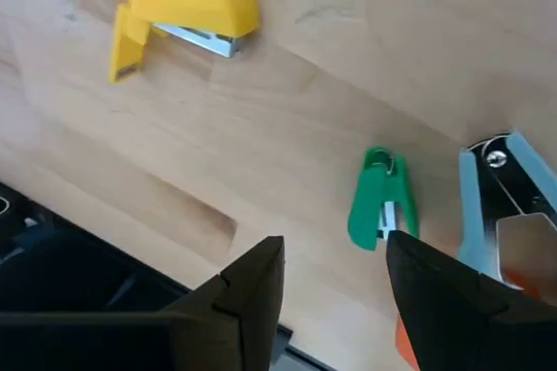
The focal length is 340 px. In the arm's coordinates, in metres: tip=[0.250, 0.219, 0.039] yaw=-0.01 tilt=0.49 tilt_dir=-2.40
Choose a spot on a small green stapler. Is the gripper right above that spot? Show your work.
Small green stapler: pixel (381, 210)
Spot straight below the gripper: (351, 204)
Offset right in the image ≈ 0.010 m
Offset up in the image ≈ -0.001 m
Image right, in the arm's axes = (cos(yaw), sin(yaw)) = (cos(-0.01), sin(-0.01)) = (1.000, -0.010)
Image up, in the arm's axes = (-sin(yaw), cos(yaw)) = (0.010, 1.000)
Move = offset right · image right + offset up · image up = 0.010 · (1.000, -0.010) + (-0.001) · (0.010, 1.000) = (0.010, -0.001) m
Target = tip + move = (0.250, 0.219) + (0.010, -0.001) = (0.260, 0.218) m
Distance to move = √(0.010² + (-0.001)²) = 0.010 m
Lined up (within 0.02 m)? 0.010 < 0.02, so yes
